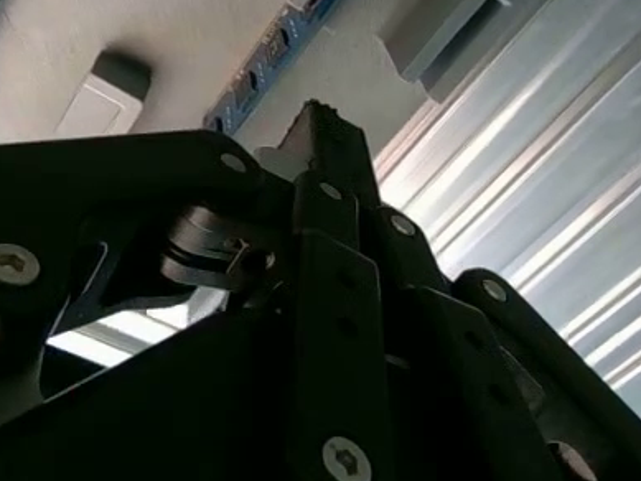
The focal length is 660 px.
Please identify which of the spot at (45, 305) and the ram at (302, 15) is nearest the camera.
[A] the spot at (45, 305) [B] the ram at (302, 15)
A
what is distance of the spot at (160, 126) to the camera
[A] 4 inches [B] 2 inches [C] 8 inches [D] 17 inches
C
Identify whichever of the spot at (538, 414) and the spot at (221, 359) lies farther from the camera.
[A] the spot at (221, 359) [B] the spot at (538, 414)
B
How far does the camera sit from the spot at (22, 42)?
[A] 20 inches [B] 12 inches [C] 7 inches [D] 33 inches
C
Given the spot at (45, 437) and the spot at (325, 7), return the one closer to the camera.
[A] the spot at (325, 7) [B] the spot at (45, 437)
B
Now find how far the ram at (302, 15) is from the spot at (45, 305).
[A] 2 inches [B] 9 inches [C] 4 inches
C
